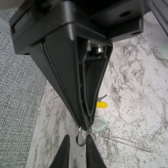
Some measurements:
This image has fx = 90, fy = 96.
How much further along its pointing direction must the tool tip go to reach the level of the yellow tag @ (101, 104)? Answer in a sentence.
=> Measured along the approach axis, the fingertips are short of the yellow tag @ (101, 104) by 9.6 inches.
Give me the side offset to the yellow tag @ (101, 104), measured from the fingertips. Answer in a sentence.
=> In the left-right direction, the yellow tag @ (101, 104) is displaced from the claw by 4.1 inches to the right.
